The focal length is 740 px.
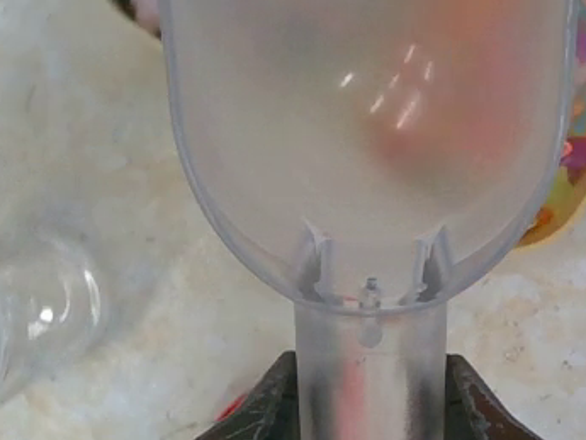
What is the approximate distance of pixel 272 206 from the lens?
0.110 m

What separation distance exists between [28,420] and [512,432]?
0.933ft

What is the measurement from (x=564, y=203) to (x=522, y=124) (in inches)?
7.91

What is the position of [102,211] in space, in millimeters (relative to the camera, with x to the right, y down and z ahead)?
(-81, -3, 335)

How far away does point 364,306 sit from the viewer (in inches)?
4.24

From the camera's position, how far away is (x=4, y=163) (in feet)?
1.102

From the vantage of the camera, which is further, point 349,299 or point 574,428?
point 574,428

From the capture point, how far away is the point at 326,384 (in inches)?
4.43

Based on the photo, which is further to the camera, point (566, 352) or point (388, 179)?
point (566, 352)

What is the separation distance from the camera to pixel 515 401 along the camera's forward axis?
12.98 inches

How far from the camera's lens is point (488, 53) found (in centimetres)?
11.2

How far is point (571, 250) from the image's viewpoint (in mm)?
330

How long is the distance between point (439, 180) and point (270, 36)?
3.3cm

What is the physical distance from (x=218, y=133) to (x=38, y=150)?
0.800ft

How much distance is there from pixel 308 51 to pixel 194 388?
0.248 metres

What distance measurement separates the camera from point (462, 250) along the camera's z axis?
11.3 cm

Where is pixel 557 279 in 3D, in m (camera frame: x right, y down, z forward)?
(0.124, 0.028, 0.330)

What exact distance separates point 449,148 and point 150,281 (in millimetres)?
241

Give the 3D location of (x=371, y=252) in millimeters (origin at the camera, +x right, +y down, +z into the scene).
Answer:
(12, 5, 108)

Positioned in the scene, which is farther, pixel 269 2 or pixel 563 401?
pixel 563 401

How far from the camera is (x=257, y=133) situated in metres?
0.111
